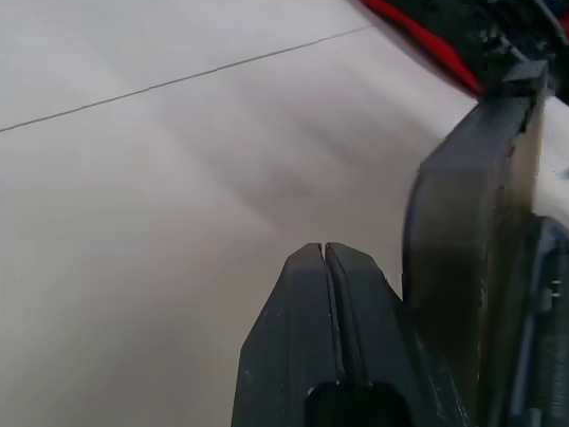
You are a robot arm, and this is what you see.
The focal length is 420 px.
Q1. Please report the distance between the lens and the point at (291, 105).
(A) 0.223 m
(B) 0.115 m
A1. (A)

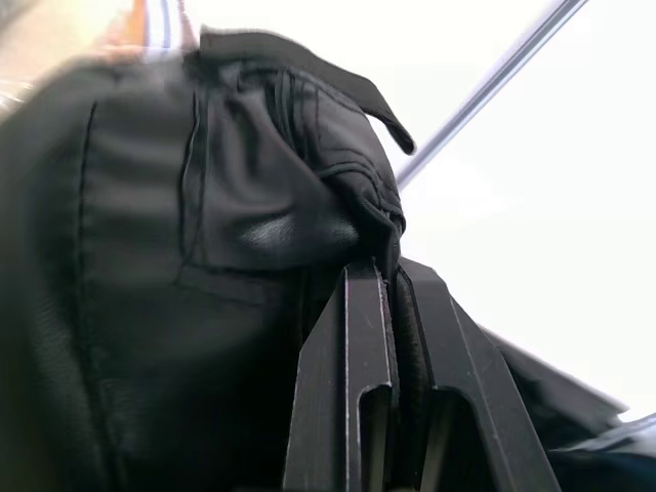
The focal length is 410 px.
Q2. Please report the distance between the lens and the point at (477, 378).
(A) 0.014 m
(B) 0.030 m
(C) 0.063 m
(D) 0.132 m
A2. (C)

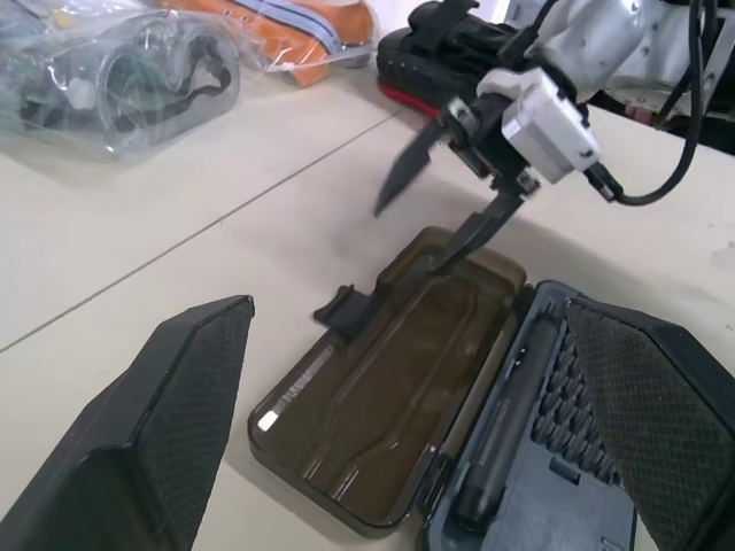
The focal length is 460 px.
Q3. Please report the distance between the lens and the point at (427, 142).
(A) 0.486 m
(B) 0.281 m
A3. (B)

